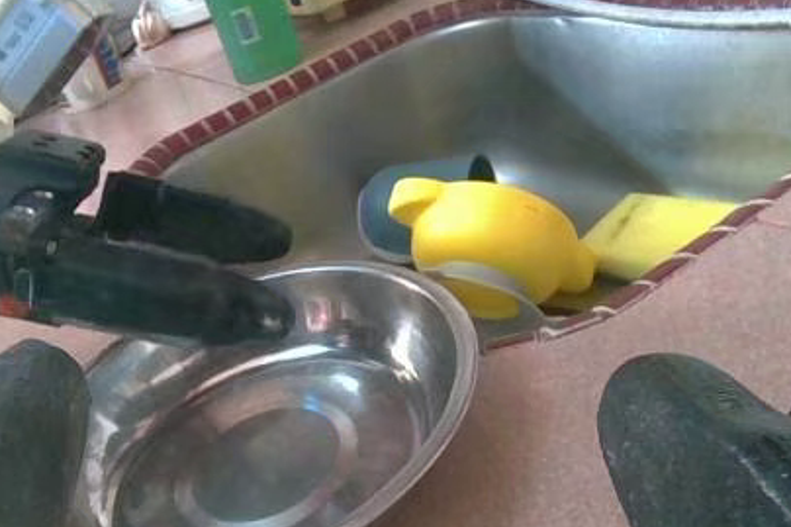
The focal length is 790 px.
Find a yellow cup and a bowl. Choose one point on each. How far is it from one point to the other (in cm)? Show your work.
Yellow cup: at (502, 245), depth ≈ 47.3 cm
Bowl: at (241, 461), depth ≈ 25.5 cm
Gap across the image ≈ 17.3 cm
Depth gap = 47.3 - 25.5 = 21.8 cm
Total distance = √(gap across the image² + depth gap²) = √(17.3² + 21.8²) = 27.8 cm
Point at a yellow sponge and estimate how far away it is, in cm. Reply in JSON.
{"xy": [645, 226], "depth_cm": 50.2}
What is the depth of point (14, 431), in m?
0.078
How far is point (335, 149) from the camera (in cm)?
62.8
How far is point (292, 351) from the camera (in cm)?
28.3
